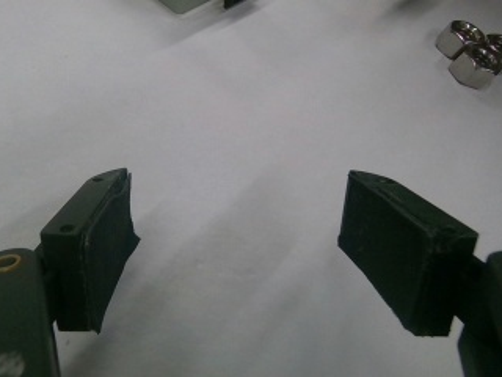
Estimate the nut at 479,51's real width, not how big it looks in the image. Report lengths in inches. A rough figure will do.
Answer: 1 inch.
Work out how far the nut at 479,51 is from the camera's viewpoint.
A. 48 inches B. 26 inches C. 14 inches D. 7 inches
Answer: D
